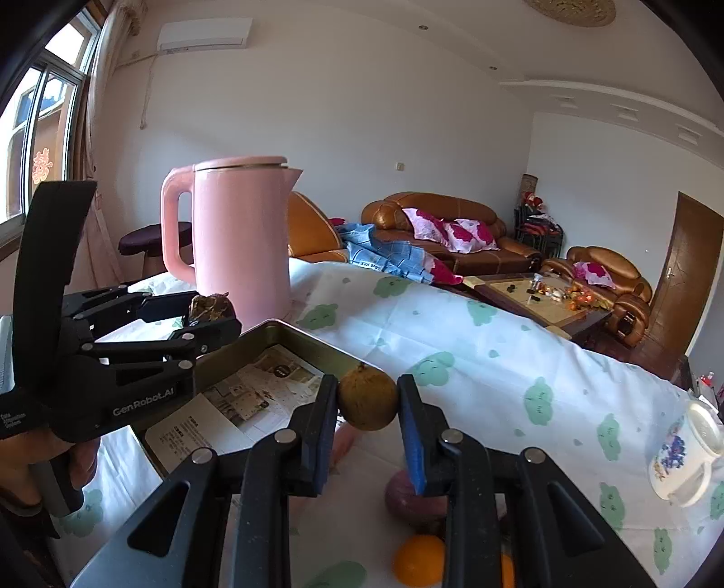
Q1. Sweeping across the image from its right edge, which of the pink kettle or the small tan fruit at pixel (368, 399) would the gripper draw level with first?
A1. the small tan fruit

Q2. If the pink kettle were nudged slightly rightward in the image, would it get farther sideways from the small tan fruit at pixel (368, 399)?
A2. no

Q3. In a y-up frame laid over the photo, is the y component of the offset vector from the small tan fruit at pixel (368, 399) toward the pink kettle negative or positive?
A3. positive

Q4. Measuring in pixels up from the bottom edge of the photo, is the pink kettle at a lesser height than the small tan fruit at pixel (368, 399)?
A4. no

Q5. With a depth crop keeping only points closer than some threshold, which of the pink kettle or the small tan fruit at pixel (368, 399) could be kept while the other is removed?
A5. the small tan fruit

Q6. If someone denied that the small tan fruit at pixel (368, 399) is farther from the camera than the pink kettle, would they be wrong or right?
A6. right

